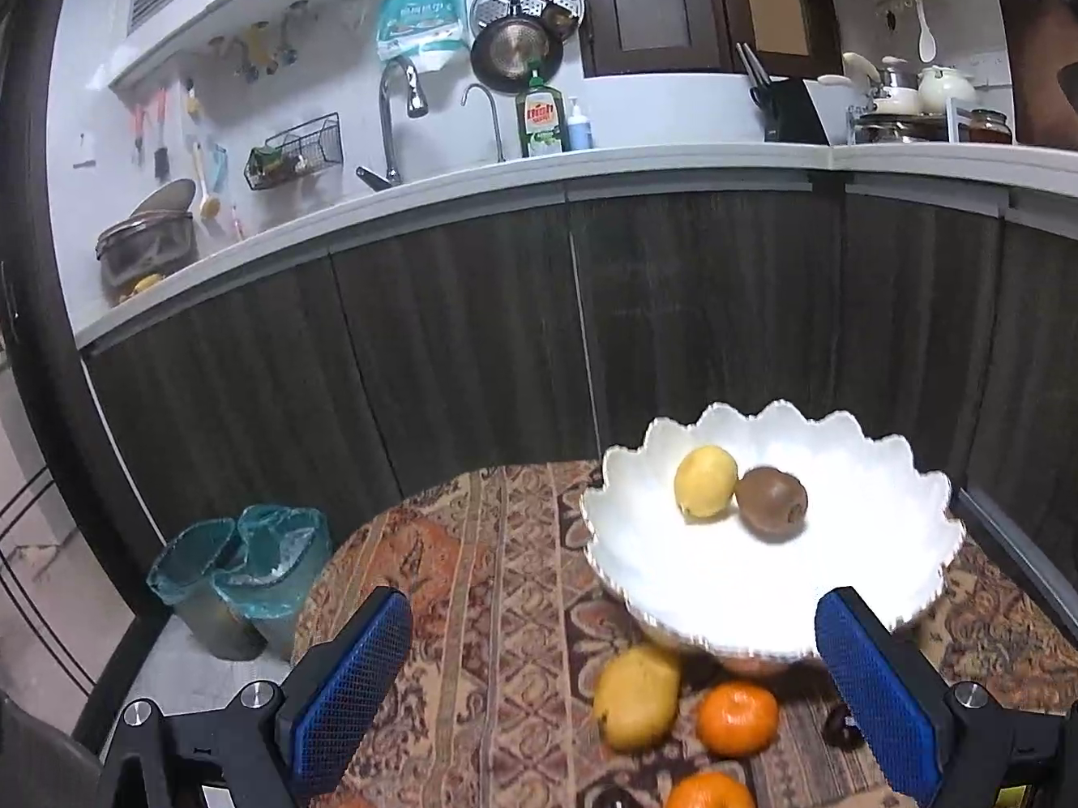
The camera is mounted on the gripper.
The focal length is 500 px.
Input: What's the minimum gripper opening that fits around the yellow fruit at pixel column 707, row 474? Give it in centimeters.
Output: 5.2 cm
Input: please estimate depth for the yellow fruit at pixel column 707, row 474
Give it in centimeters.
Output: 40.2 cm
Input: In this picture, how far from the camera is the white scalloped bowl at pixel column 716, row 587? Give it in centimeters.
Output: 35.6 cm
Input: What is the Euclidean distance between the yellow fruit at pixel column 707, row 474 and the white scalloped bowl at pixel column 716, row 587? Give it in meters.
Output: 0.095 m
